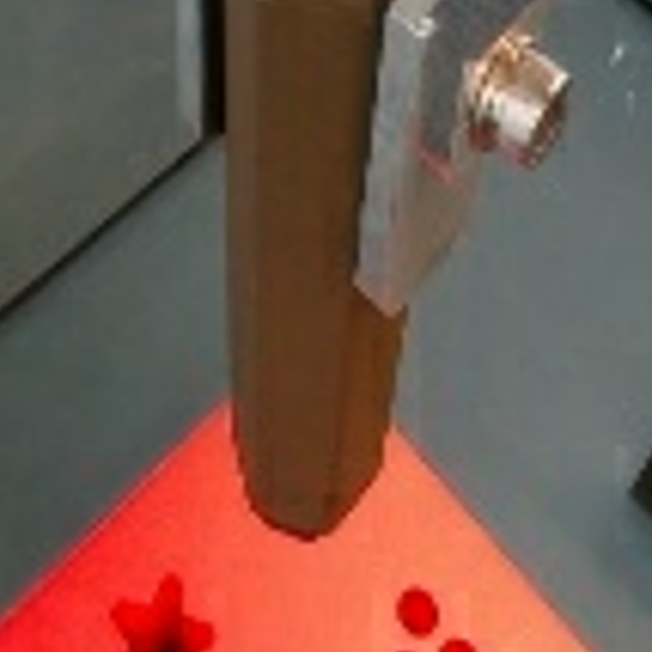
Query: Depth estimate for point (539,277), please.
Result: Around 19.8 inches.
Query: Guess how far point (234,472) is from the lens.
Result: The camera is 14.5 inches from point (234,472).
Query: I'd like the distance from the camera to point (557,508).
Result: It's about 17.3 inches away.
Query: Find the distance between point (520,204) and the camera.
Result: Depth: 20.6 inches.
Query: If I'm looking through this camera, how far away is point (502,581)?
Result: 14.3 inches from the camera.
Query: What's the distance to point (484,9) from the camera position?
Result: It's roughly 4.4 inches from the lens.
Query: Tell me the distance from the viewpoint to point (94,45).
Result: About 18.2 inches from the camera.
